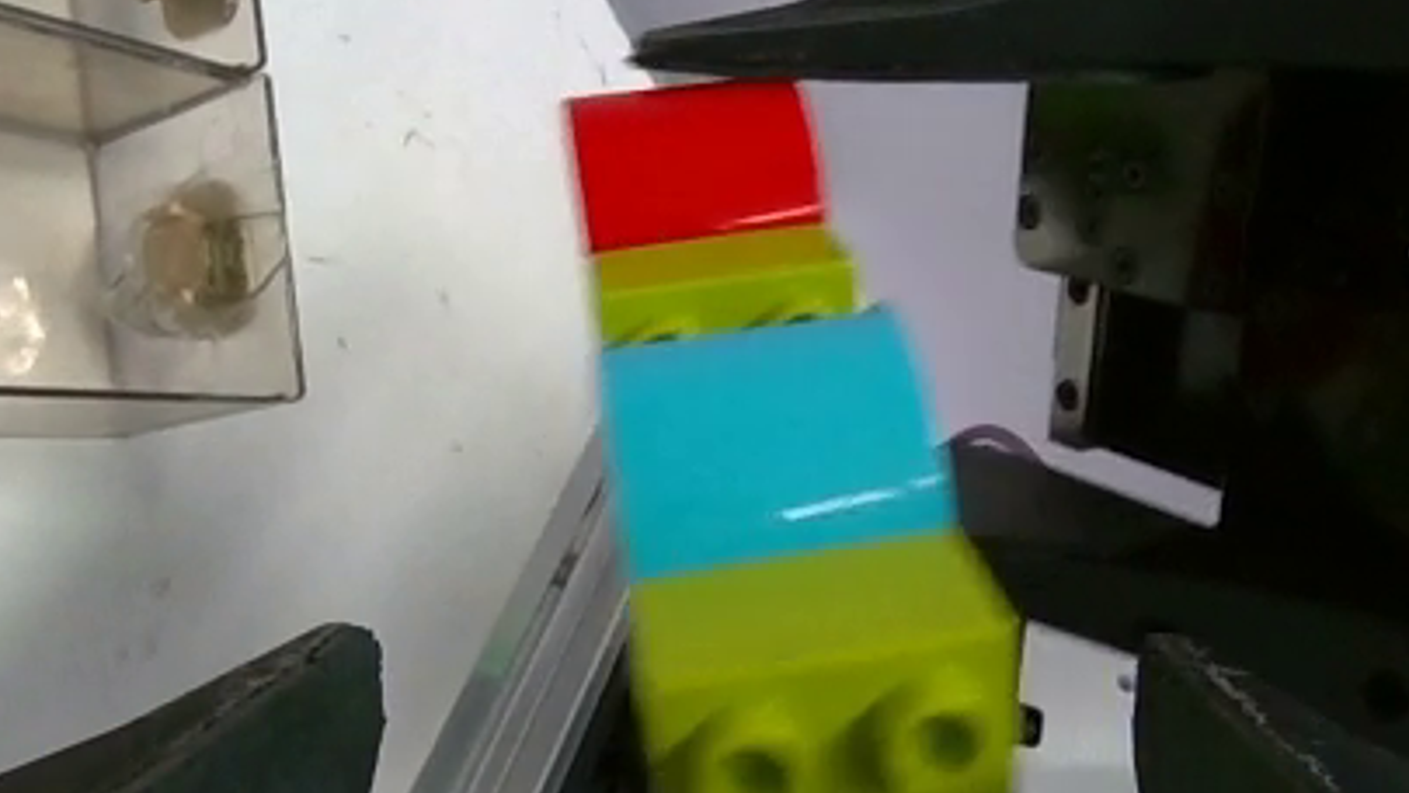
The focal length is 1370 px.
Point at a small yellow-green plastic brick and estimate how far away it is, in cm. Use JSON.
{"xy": [659, 293], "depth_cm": 15.9}
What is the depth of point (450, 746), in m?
0.442
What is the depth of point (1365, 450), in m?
0.198
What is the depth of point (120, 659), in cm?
34.5
